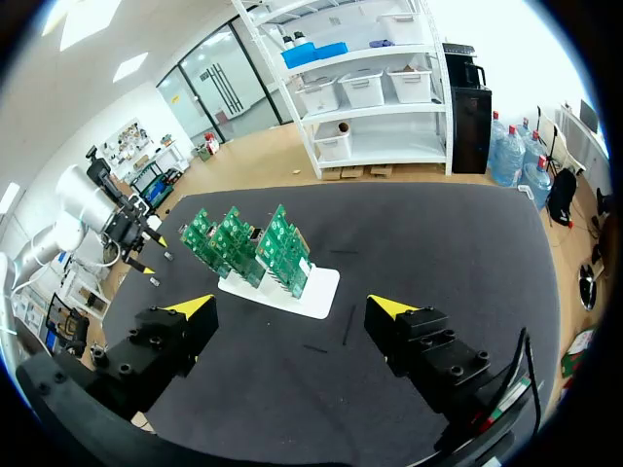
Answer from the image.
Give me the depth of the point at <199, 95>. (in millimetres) About 3125 millimetres.
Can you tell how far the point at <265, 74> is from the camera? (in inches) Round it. About 101 inches.
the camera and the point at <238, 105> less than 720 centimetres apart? Yes.
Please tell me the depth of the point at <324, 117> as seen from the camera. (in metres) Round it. About 1.29 metres.
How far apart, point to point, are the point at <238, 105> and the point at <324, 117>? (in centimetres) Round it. About 272 centimetres.
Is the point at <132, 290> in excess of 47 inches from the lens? No.
